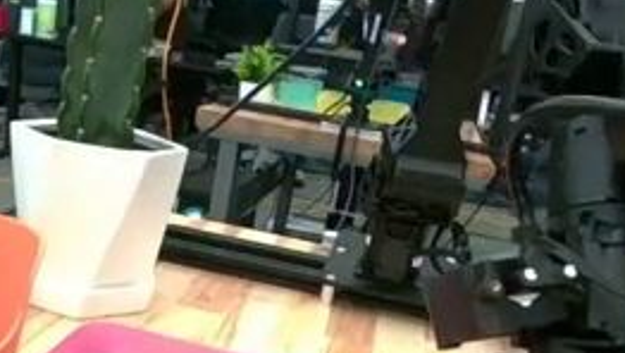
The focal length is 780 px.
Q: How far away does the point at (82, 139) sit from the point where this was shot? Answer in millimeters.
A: About 624 mm from the camera.
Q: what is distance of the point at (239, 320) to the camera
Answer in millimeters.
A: Looks like 712 mm.
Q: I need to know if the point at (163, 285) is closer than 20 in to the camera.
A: no
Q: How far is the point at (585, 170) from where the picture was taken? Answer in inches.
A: Around 14.9 in.
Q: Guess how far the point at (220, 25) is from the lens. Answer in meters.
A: That's 4.319 m.
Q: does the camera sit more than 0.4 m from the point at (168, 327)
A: yes
